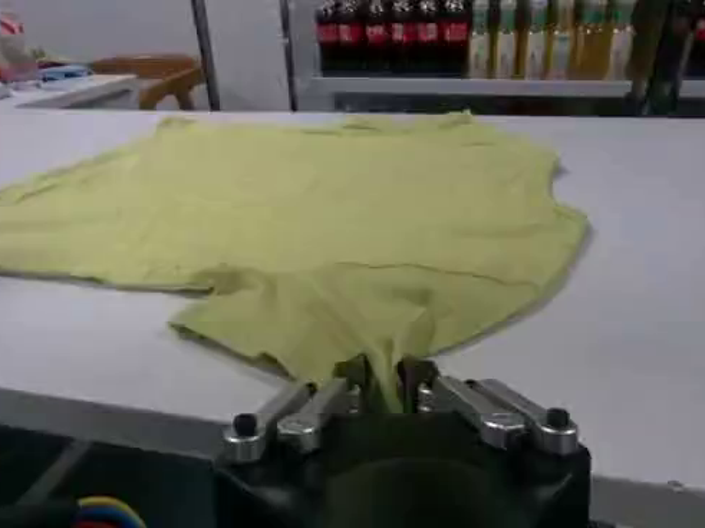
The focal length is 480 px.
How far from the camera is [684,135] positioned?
48.2cm

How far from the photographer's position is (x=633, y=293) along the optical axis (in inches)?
10.32

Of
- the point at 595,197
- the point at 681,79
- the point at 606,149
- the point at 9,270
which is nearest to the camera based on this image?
the point at 9,270

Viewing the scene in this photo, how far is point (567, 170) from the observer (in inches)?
16.37

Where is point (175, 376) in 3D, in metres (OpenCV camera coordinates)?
(-0.084, 0.054, 0.229)

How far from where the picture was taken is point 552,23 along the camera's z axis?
119.7 cm

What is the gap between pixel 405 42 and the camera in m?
1.269

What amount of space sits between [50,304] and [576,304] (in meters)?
0.303

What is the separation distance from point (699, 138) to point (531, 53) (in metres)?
0.839

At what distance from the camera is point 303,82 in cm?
138.5

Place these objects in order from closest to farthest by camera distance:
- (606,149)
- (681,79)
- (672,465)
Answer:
(672,465) → (606,149) → (681,79)

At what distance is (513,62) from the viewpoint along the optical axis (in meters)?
1.235

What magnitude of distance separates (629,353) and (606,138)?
0.340 metres

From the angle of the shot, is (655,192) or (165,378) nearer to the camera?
(165,378)

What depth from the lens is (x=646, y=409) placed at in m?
0.194

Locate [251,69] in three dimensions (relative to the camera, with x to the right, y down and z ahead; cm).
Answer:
(-43.2, -83.7, 208.2)

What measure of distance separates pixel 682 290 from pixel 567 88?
1125mm

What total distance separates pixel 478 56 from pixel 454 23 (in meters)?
0.104

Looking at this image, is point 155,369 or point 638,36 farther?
point 638,36

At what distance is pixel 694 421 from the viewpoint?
0.187 metres

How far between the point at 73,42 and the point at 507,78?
2033 mm

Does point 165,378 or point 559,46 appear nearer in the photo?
point 165,378

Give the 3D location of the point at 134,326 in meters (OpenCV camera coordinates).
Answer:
(-0.118, 0.034, 0.262)
